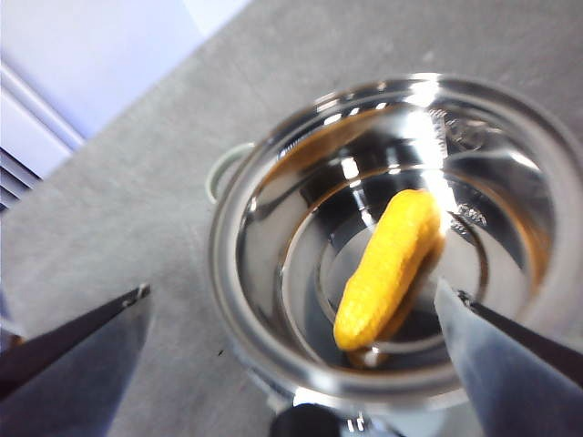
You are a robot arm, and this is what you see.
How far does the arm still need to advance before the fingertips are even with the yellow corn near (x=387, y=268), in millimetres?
133 mm
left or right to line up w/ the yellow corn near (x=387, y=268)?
right
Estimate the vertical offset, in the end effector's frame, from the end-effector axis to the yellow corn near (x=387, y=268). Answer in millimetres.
down by 61 mm
